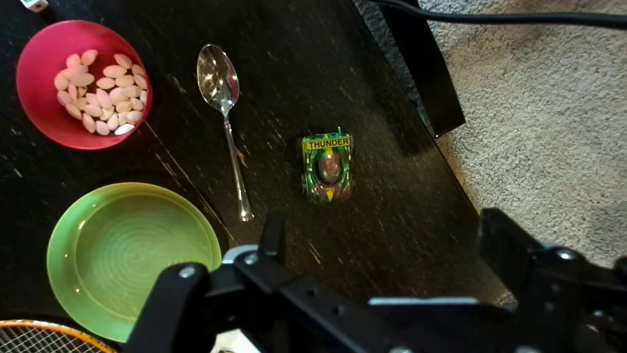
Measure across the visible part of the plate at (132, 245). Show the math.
True span ≈ 18.1 cm
Opposite edges: (60, 304), (188, 200)
Span in pixels = √((188 - 60)² + (304 - 200)²) = 165 px
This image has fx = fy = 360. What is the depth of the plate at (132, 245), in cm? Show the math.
Depth = focal length × true span / span in pixels = 360 × 18.1 / 165 = 39.5 cm
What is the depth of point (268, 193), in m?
0.422
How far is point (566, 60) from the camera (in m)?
0.844
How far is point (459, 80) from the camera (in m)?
0.835
